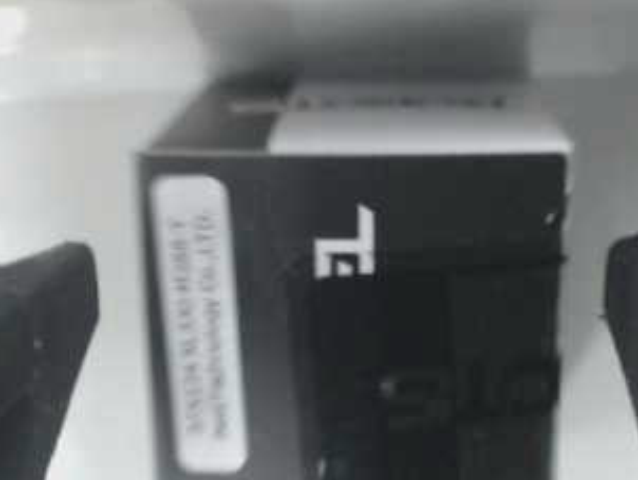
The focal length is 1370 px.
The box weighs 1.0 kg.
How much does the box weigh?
1.0 kg
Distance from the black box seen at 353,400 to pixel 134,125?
66 millimetres.
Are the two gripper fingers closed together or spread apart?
They are spread apart, one at each side of the photo.
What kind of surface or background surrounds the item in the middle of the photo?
It is surrounded by a plain, pale surface.
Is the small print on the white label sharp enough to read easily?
No, the print is blurry and hard to read.
